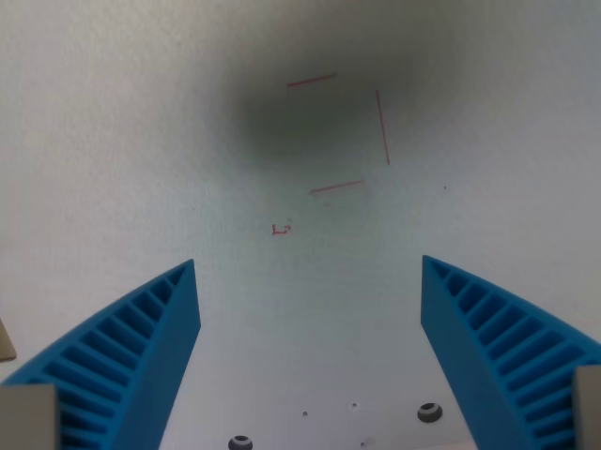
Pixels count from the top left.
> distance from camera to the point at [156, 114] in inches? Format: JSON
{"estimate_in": 13.5}
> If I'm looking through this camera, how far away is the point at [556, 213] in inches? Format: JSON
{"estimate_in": 14.6}
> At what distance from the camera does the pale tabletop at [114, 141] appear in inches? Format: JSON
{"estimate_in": 13.8}
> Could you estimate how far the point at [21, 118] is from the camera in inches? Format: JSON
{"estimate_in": 13.6}
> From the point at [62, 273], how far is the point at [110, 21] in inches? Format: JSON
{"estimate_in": 6.6}
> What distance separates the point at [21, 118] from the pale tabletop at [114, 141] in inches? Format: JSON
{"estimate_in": 2.2}
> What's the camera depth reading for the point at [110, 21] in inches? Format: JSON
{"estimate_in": 12.7}
